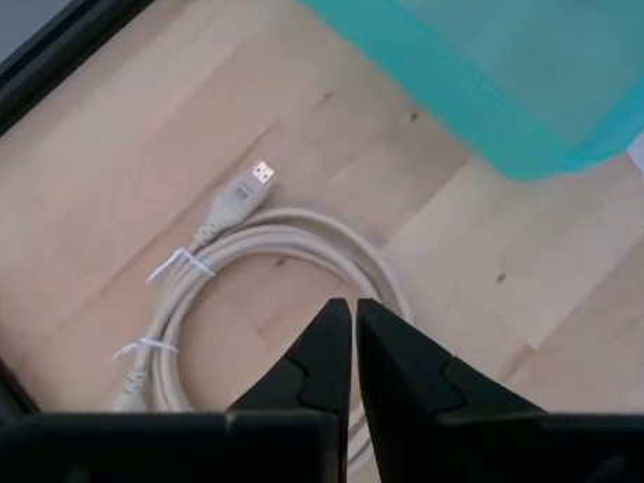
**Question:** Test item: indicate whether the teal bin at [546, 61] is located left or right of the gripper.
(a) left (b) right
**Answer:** (b)

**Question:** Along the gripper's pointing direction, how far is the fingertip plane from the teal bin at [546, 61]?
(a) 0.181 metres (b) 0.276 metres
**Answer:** (a)

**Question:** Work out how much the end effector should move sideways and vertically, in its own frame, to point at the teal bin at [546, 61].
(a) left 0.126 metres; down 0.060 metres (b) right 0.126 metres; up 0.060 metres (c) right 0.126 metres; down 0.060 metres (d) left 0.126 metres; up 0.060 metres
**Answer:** (b)

